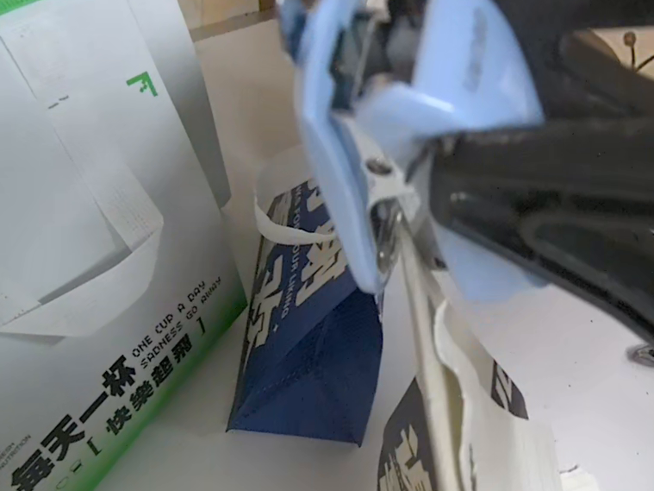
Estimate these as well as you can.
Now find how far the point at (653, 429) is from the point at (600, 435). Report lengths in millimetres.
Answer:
64 millimeters
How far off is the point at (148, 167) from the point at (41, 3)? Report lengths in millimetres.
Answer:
92 millimeters
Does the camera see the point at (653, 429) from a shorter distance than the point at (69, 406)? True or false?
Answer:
false
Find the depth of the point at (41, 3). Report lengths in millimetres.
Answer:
331 millimeters
